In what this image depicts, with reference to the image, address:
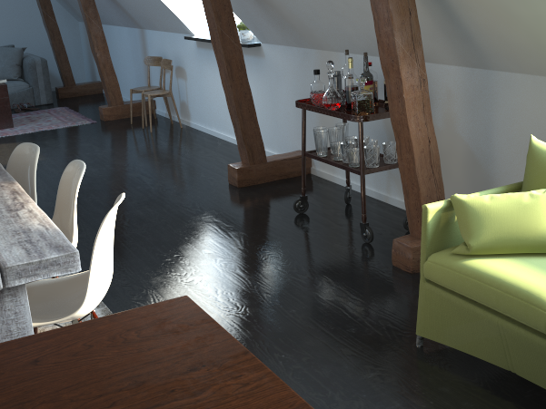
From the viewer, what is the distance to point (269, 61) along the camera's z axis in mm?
6421

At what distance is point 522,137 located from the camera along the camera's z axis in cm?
407

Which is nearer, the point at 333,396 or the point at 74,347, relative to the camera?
the point at 74,347

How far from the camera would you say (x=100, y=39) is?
8.75m

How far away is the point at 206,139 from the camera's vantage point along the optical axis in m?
7.64

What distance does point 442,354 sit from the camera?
10.7ft

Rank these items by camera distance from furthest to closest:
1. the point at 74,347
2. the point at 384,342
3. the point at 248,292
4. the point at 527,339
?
1. the point at 248,292
2. the point at 384,342
3. the point at 527,339
4. the point at 74,347

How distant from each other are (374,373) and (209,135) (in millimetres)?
4935

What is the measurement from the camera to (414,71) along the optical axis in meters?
3.82

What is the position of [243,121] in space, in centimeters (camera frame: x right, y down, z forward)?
(-22, -60, 580)

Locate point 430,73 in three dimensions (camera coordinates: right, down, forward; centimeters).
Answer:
(90, -75, 463)

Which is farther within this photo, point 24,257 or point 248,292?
point 248,292

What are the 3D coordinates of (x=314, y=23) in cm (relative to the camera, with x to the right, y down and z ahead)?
(28, -120, 531)

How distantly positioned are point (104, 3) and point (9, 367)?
846 centimetres

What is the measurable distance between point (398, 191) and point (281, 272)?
127 cm

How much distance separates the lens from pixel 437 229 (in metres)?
3.21

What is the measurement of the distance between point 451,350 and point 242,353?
2.06 meters

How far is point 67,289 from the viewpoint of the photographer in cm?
311

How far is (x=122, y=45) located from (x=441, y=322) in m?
7.61

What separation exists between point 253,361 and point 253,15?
4960 millimetres

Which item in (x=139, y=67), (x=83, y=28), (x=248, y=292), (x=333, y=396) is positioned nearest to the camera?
(x=333, y=396)

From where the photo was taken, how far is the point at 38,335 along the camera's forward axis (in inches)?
60.5

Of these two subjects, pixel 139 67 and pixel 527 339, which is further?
pixel 139 67
